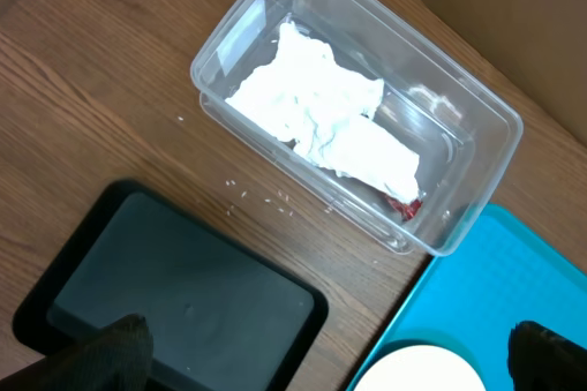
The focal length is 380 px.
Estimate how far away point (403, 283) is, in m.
0.476
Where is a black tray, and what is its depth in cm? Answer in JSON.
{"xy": [144, 263], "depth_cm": 41.3}
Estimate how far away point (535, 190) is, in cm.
52.9
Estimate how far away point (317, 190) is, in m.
0.460
